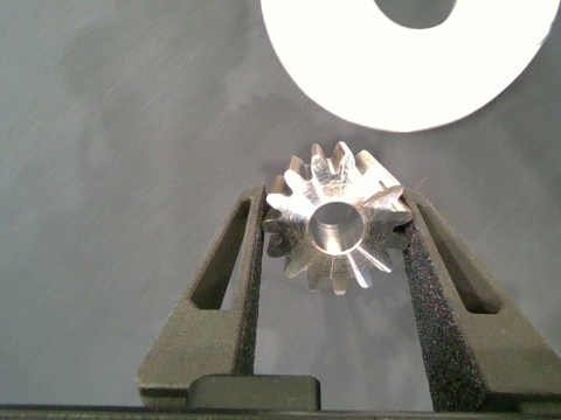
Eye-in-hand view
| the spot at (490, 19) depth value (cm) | 17.4 |
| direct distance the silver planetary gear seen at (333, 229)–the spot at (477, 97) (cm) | 11.4 |
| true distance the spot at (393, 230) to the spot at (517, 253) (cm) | 13.1 |
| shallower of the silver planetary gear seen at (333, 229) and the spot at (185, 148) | silver planetary gear seen at (333, 229) |
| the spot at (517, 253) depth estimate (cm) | 19.5 |
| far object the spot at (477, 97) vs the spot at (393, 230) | spot at (477, 97) |
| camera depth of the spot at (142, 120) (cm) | 19.4 |
